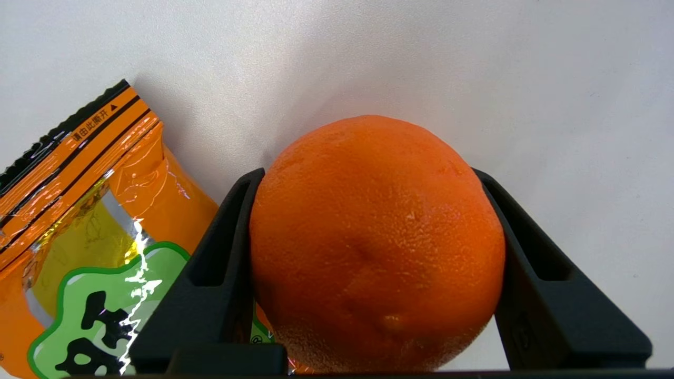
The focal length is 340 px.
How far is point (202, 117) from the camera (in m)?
0.124
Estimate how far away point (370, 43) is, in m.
0.118
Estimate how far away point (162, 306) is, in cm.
7.0
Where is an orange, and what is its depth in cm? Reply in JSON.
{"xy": [376, 242], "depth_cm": 7.3}
